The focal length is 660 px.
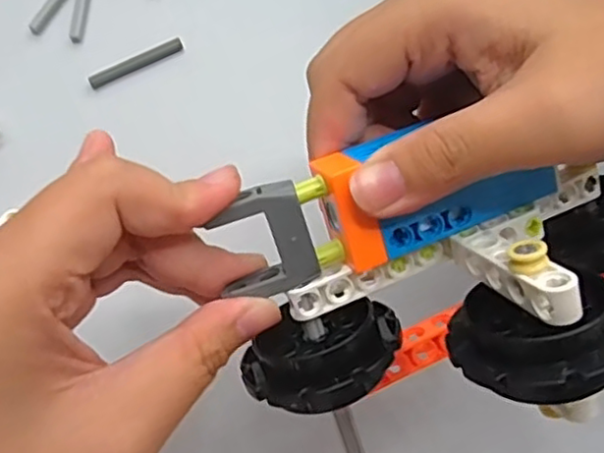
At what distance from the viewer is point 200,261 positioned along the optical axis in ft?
0.621

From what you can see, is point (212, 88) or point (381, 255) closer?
point (381, 255)

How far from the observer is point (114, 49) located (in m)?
0.333

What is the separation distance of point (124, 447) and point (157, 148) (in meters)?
0.184

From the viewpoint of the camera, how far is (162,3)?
34.1cm

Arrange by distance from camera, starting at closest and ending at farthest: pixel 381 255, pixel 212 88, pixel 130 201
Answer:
pixel 130 201, pixel 381 255, pixel 212 88

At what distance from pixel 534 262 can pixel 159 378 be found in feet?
0.328

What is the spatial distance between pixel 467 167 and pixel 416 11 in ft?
0.148

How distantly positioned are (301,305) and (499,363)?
5.8 centimetres

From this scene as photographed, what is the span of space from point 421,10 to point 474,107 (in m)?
0.031

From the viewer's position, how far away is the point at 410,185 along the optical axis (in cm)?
17.4

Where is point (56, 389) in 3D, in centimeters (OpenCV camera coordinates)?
(-5.8, 3.8, 16.0)

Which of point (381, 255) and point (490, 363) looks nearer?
point (490, 363)

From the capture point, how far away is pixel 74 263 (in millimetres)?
155

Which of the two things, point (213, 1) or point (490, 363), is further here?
point (213, 1)

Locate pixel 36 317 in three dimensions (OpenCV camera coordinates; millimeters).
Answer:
(-59, 20, 151)

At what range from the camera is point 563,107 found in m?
0.160

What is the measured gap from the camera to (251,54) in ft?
1.098

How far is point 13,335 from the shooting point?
150 millimetres

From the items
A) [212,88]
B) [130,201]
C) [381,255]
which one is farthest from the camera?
[212,88]

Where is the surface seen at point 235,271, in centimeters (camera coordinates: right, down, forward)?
(-1.9, 1.3, 19.5)

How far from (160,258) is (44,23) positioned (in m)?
0.210

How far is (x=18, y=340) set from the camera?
150 millimetres
